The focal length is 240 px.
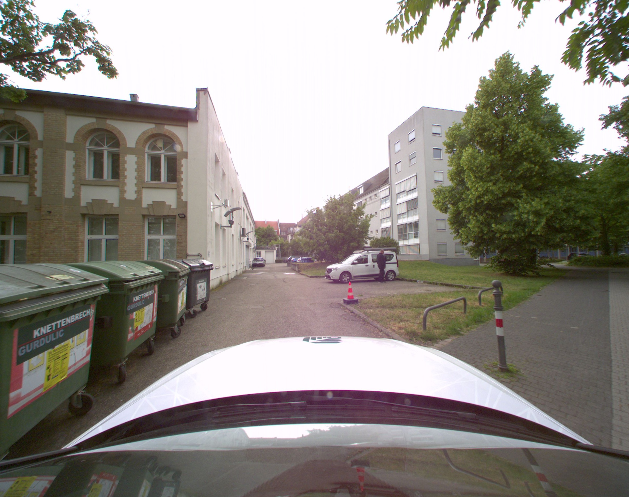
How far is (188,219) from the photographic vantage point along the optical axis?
9977mm

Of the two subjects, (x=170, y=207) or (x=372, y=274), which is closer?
(x=170, y=207)

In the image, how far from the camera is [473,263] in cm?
3060

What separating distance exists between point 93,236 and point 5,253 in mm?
3169

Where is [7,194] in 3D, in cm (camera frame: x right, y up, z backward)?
(-1169, 193, -884)

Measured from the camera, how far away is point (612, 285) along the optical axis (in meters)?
9.71

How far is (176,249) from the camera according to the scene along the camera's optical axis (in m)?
10.0

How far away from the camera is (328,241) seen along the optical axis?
25.4 m

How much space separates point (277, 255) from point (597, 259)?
227ft

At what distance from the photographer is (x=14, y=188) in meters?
8.89

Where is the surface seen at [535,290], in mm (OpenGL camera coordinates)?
(8138, -1595, -8848)

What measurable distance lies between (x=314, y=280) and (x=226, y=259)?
5883mm

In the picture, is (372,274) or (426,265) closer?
(372,274)

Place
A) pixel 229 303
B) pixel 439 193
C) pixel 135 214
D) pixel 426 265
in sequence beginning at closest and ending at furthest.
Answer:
pixel 229 303 → pixel 135 214 → pixel 439 193 → pixel 426 265

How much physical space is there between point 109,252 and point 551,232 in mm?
21137

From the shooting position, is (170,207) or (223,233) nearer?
(170,207)

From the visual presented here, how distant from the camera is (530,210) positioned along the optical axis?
38.7 ft

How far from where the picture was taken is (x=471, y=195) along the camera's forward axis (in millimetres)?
13658

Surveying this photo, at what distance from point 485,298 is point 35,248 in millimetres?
15748

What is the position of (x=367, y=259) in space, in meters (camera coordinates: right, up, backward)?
(2.82, -0.73, -13.69)

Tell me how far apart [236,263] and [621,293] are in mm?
20649

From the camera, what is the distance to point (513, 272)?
45.8 feet

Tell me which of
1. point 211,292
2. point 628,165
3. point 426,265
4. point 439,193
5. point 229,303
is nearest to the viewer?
point 211,292
